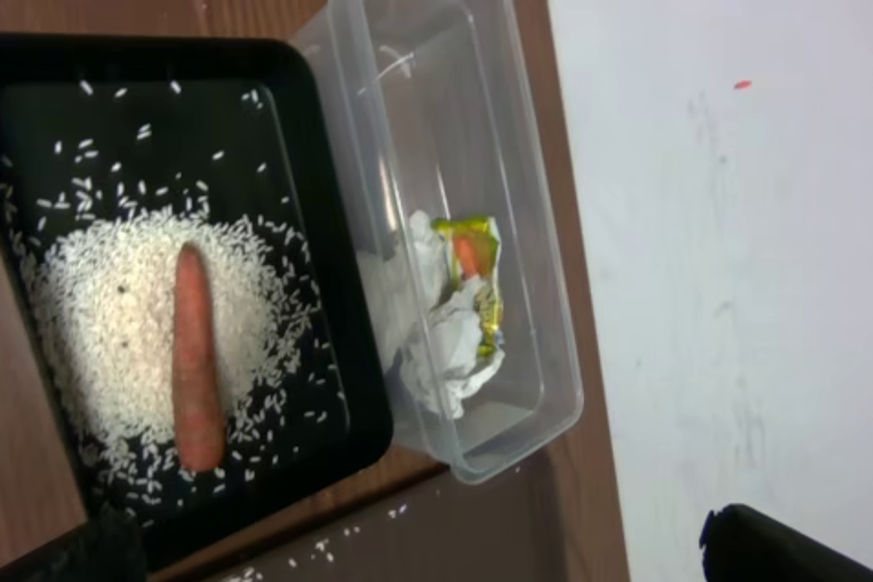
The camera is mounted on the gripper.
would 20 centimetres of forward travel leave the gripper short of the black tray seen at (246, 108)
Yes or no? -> Yes.
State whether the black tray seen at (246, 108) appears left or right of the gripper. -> Easy: left.
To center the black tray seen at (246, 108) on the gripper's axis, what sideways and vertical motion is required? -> It's 11.0 centimetres left and 3.3 centimetres up in the gripper's frame.
